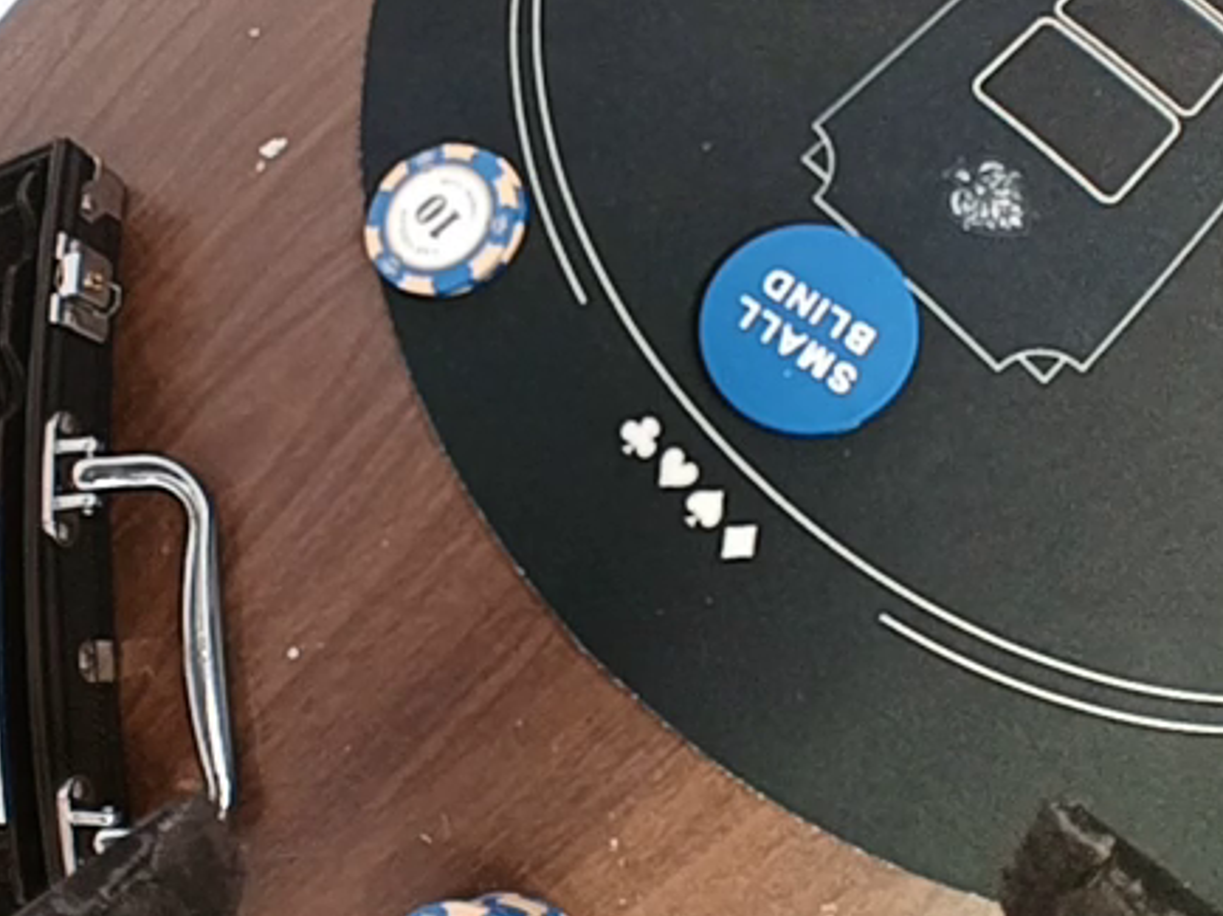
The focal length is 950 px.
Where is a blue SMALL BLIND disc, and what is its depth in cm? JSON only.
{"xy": [807, 328], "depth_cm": 20.7}
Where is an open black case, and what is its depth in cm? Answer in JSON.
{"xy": [66, 491], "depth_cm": 21.6}
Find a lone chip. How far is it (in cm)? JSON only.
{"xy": [446, 221], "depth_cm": 22.7}
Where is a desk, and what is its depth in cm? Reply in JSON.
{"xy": [333, 604], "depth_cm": 22.1}
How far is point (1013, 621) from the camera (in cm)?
18.4
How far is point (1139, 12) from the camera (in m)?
0.211
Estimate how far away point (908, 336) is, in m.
0.201
